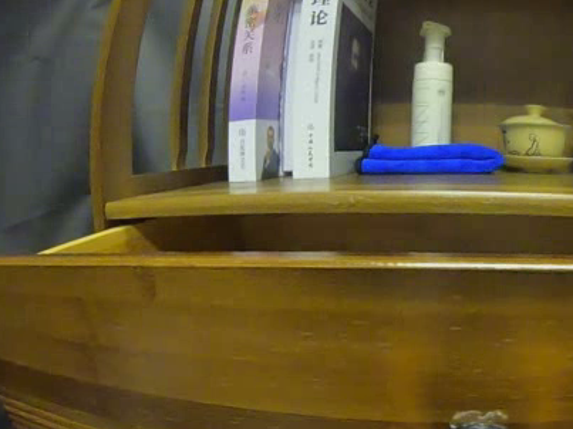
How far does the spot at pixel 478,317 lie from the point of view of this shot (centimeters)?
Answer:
~11.4 cm
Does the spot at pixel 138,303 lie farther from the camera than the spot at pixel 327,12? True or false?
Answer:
false
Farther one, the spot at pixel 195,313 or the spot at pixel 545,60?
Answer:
the spot at pixel 545,60
